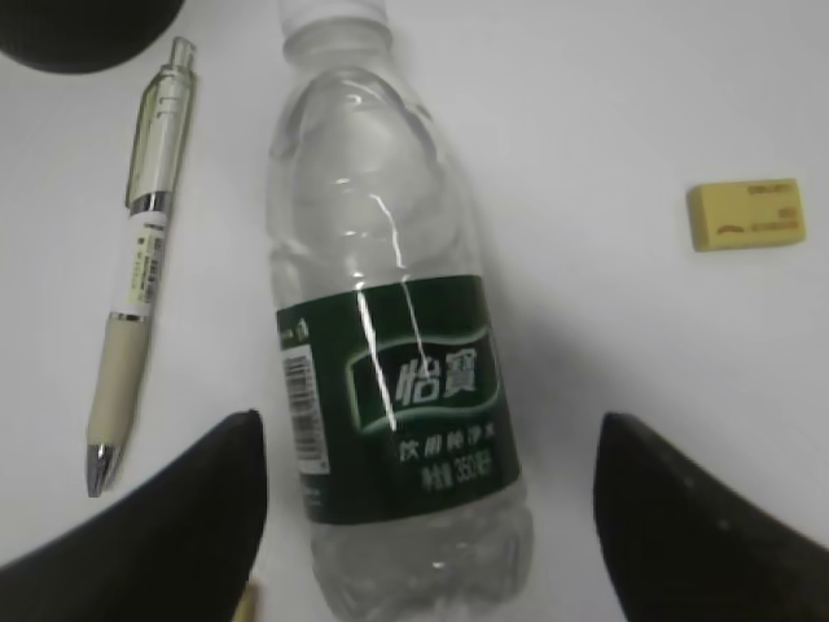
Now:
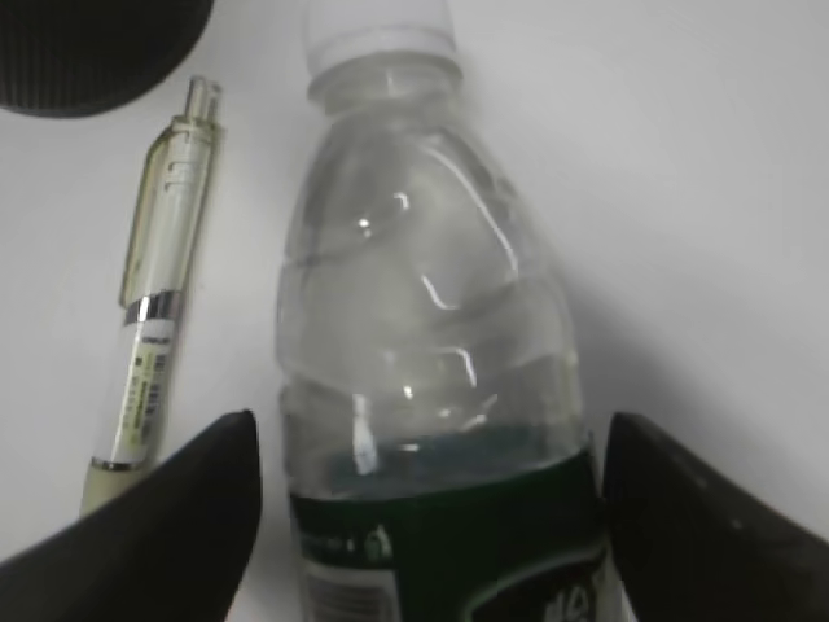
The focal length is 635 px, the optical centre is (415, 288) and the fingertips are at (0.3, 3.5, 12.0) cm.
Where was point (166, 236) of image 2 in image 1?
[159, 151]
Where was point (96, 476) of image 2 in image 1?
[113, 324]
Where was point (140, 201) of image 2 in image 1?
[138, 127]
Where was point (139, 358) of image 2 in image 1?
[141, 238]
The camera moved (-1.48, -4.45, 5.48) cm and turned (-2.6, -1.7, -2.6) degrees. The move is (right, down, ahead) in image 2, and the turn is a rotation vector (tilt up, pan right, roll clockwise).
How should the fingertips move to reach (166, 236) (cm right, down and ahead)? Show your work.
Same point in image 1: (159, 151)
Lens distortion: small
Corrected for the turn = (159, 151) rotated by (2.6, 1.7, 2.6) degrees = (185, 111)
Shift in y = 111 - 236 = -125 px
Pixels from centre = 111 - 288 = -177 px
Depth = (focal length × move down - pixels from centre × move ahead) / shift = (635 × (-4.45) - (-177) × 5.48) / (-125) = (-2825.75 - (-969.96)) / (-125) = -1855.79 / (-125) = 14.8 cm
Right of the camera = (x - centre x) × depth / focal length = (166 - 415) × 14.8 / 635 = -5.8 cm
Down from the camera = (y - centre y) × depth / focal length = (236 - 288) × 14.8 / 635 = -1.2 cm
From the fingertips = (right, down, depth) - fingertips = (-5.8, -1.2, 14.8) - (0.3, 3.5, 12.0) = (-6.1, -4.7, 2.8) cm
Between the fingers? no
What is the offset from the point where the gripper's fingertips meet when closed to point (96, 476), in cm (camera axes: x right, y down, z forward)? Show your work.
Same point in image 1: (113, 324)
Lens distortion: small
Corrected for the turn = (113, 324) rotated by (2.6, 1.7, 2.6) degrees = (135, 282)
Shift in y = 282 - 476 = -194 px
Pixels from centre = 282 - 288 = -6 px
Depth = (focal length × move down - pixels from centre × move ahead) / shift = (635 × (-4.45) - (-6) × 5.48) / (-194) = (-2825.75 - (-32.88)) / (-194) = -2792.87 / (-194) = 14.4 cm
Right of the camera = (x - centre x) × depth / focal length = (96 - 415) × 14.4 / 635 = -7.2 cm
Down from the camera = (y - centre y) × depth / focal length = (476 - 288) × 14.4 / 635 = 4.3 cm
From the fingertips = (right, down, depth) - fingertips = (-7.2, 4.3, 14.4) - (0.3, 3.5, 12.0) = (-7.5, 0.8, 2.4) cm
Between the fingers? no
